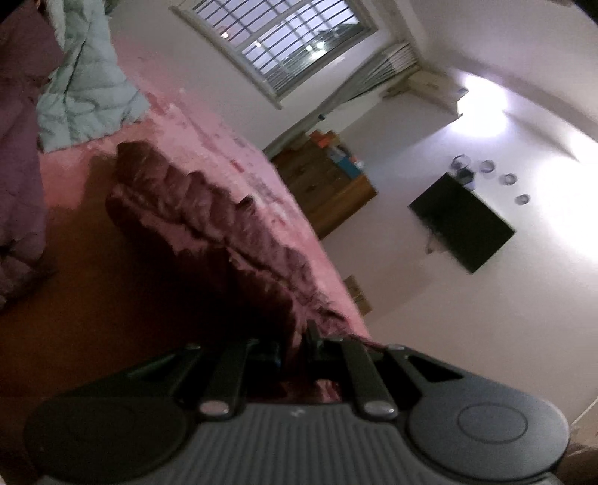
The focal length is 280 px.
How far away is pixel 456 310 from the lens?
145.9 centimetres

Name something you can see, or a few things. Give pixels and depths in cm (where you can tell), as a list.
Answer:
- dark maroon quilted garment [209, 216]
- wooden cabinet [325, 183]: 210.7 cm
- purple garment [19, 157]
- pale green quilted jacket [86, 75]
- pink bed cover [209, 142]

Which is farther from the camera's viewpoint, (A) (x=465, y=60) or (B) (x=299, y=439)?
(A) (x=465, y=60)

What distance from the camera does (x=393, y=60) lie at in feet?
6.953

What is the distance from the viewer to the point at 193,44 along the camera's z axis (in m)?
1.667

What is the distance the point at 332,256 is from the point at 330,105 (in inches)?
58.64

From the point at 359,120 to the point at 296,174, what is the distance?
980mm

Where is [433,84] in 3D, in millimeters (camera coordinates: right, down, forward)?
(1286, -1700, 2025)

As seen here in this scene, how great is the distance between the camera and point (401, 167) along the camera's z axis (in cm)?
206.8

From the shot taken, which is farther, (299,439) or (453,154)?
(453,154)

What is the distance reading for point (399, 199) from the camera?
1979 mm

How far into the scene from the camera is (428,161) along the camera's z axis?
6.364ft

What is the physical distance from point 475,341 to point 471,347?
0.045 meters

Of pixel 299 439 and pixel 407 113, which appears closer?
pixel 299 439

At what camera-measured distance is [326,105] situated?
238.2 centimetres

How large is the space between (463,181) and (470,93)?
0.974 m

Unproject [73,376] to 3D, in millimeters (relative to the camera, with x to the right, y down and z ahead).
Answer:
(-179, 91, 155)

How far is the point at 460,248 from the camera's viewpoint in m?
1.512
